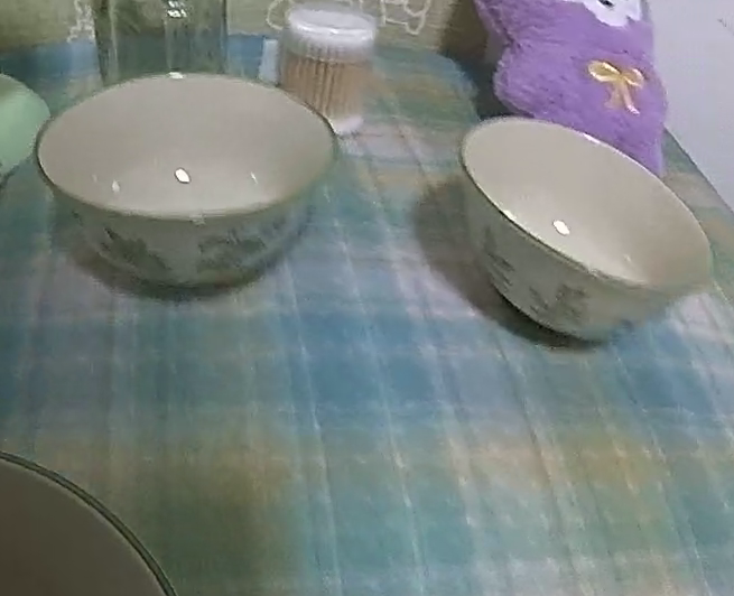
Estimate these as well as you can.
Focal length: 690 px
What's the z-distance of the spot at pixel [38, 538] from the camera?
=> Around 4.6 inches
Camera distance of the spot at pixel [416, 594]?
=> Around 8.7 inches
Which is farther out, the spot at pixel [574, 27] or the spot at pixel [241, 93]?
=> The spot at pixel [574, 27]
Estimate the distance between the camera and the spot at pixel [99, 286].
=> Around 11.9 inches
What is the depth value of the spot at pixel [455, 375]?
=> Around 11.8 inches
